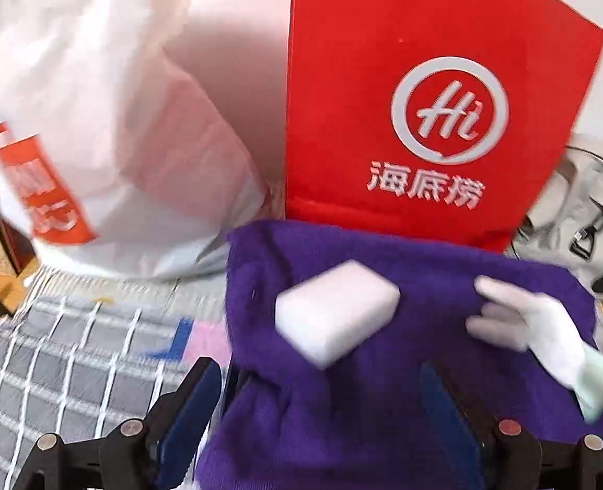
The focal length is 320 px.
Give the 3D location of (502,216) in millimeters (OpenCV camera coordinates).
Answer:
(181, -30, 251)

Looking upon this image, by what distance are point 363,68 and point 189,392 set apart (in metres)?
0.199

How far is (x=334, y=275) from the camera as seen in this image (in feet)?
0.781

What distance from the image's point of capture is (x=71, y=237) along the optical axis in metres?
0.184

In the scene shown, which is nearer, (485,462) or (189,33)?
(485,462)

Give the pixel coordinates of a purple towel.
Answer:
(378,417)

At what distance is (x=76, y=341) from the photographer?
0.711 ft

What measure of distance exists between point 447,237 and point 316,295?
142 mm

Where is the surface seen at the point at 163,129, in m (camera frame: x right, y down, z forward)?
(-0.080, -0.068, 0.166)

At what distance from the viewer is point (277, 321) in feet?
0.711

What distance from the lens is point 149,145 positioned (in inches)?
6.32

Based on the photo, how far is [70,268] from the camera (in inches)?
9.92

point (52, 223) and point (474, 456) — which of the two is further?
point (52, 223)

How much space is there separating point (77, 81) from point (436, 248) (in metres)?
0.291

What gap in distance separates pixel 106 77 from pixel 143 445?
0.153 m

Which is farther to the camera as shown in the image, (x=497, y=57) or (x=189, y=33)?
(x=189, y=33)

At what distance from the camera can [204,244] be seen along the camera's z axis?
24.3cm

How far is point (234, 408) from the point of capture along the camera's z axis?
0.564 ft
